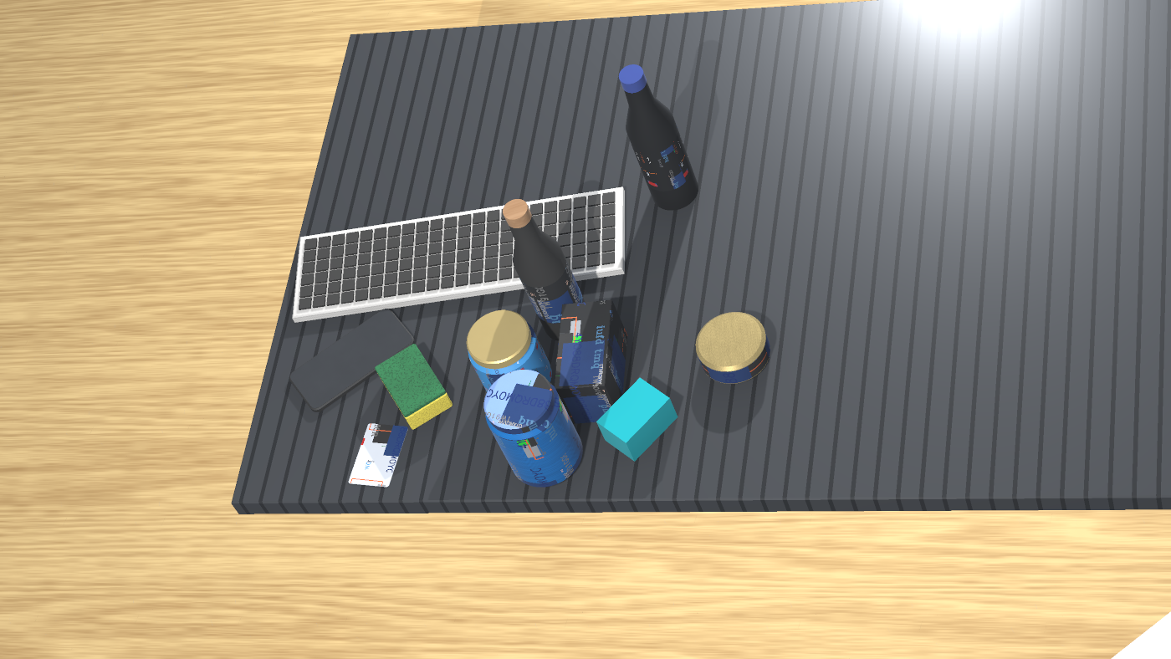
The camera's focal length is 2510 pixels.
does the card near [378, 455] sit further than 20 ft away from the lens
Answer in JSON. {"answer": false}
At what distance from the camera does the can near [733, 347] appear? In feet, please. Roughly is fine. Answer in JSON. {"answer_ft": 10}
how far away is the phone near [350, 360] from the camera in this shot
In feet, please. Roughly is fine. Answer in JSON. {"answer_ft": 10}
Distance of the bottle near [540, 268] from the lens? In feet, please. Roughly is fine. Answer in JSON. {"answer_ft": 10}
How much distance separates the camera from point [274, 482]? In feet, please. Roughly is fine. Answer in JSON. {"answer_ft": 10}
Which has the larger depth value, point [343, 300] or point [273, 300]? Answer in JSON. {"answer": "point [273, 300]"}
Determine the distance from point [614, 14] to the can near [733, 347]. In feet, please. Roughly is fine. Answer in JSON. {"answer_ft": 5}
